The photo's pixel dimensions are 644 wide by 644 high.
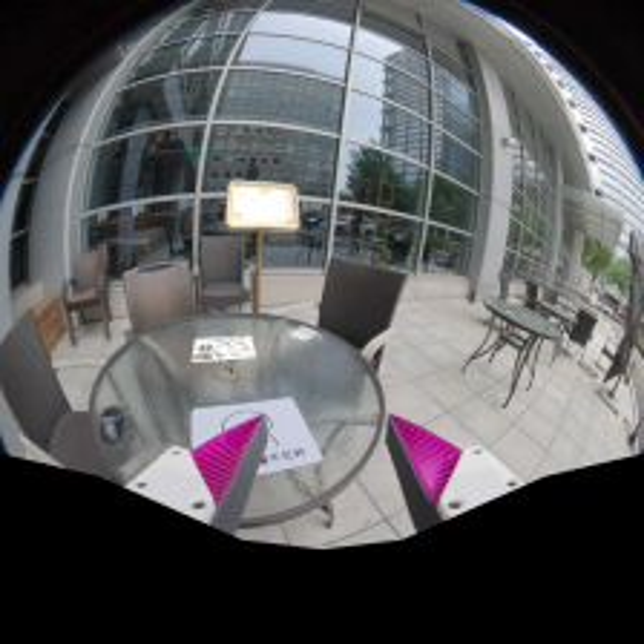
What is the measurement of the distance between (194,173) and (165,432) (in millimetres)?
3004

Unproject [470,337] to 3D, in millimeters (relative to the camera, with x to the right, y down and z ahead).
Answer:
(2004, 226, 2998)

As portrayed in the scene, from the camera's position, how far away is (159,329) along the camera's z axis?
876mm

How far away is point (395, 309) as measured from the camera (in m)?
1.469

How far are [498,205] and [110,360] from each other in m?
6.065

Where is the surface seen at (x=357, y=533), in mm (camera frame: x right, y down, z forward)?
(163, 981, 830)

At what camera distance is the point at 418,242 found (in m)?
3.921

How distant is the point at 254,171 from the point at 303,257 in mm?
1367

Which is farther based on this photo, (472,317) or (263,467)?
(472,317)

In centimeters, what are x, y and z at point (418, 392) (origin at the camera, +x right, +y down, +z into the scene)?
(78.0, 58.0, 189.2)

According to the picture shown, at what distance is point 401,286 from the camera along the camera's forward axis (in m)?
1.454

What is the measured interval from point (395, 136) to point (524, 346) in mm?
3404

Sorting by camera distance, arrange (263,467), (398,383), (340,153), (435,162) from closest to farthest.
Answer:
(263,467), (398,383), (340,153), (435,162)

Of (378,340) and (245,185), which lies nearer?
(378,340)

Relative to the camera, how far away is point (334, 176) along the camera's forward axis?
2974mm

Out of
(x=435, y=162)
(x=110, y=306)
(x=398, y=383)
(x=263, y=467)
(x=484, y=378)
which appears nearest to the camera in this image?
(x=263, y=467)

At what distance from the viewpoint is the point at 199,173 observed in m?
2.295

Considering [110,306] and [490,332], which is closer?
[490,332]

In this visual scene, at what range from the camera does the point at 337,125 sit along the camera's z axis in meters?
2.628

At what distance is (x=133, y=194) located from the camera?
2.102 metres

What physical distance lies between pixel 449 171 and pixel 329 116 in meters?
2.467

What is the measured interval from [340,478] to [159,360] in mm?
656

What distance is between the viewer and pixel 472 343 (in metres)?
2.851
